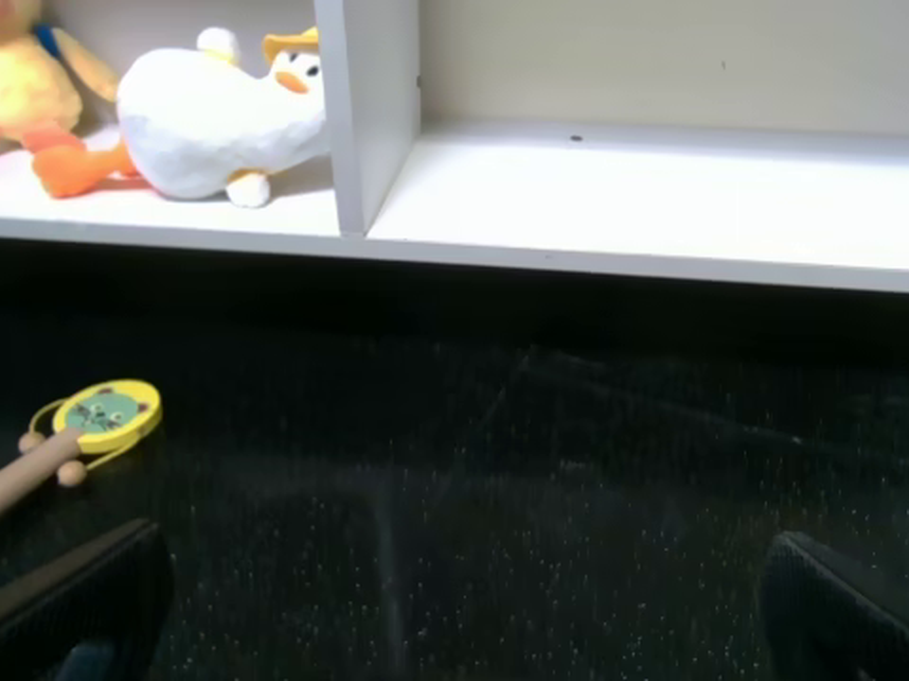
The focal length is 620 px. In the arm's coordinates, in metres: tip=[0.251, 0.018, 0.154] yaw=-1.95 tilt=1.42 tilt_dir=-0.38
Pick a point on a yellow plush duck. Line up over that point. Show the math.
Yellow plush duck: pixel (8, 55)
Spot straight below the gripper: below the image
Offset right in the image: about -0.286 m
Offset up in the image: about 0.338 m
Image right, in the arm's axes = (cos(yaw), sin(yaw)) = (cos(-1.95), sin(-1.95)) = (-0.370, -0.929)
Image up, in the arm's axes = (-sin(yaw), cos(yaw)) = (0.929, -0.370)
Move = offset right * image right + offset up * image up = -0.286 * (-0.370, -0.929) + 0.338 * (0.929, -0.370) = (0.420, 0.141) m
Target = tip + move = (0.251, 0.018) + (0.420, 0.141) = (0.671, 0.159) m
Length of the move = sqrt(0.420^2 + 0.141^2) = 0.443 m
Lined up already (within 0.02 m)? 0.443 >= 0.02, so no
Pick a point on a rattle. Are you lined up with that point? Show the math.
Rattle: pixel (110, 415)
Spot straight below the gripper: below the image
Offset right in the image: about -0.189 m
Offset up in the image: about 0.169 m
Image right, in the arm's axes = (cos(yaw), sin(yaw)) = (cos(-1.95), sin(-1.95)) = (-0.370, -0.929)
Image up, in the arm's axes = (-sin(yaw), cos(yaw)) = (0.929, -0.370)
Move = offset right * image right + offset up * image up = -0.189 * (-0.370, -0.929) + 0.169 * (0.929, -0.370) = (0.227, 0.113) m
Target = tip + move = (0.251, 0.018) + (0.227, 0.113) = (0.478, 0.131) m
Length of the move = sqrt(0.227^2 + 0.113^2) = 0.254 m
Lined up (within 0.02 m)? 0.254 >= 0.02, so no
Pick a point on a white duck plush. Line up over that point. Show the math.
White duck plush: pixel (218, 125)
Spot straight below the gripper: below the image
Offset right in the image: about -0.129 m
Offset up in the image: about 0.248 m
Image right, in the arm's axes = (cos(yaw), sin(yaw)) = (cos(-1.95), sin(-1.95)) = (-0.370, -0.929)
Image up, in the arm's axes = (-sin(yaw), cos(yaw)) = (0.929, -0.370)
Move = offset right * image right + offset up * image up = -0.129 * (-0.370, -0.929) + 0.248 * (0.929, -0.370) = (0.278, 0.028) m
Target = tip + move = (0.251, 0.018) + (0.278, 0.028) = (0.529, 0.046) m
Length of the move = sqrt(0.278^2 + 0.028^2) = 0.279 m
Lined up already (within 0.02 m)? 0.279 >= 0.02, so no
